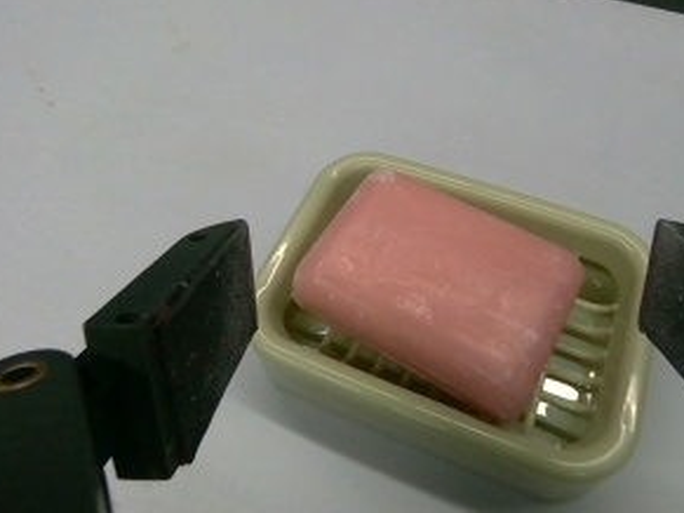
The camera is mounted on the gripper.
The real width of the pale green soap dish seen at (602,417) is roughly 12.1 cm.
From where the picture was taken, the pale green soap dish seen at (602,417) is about 14.4 cm away.
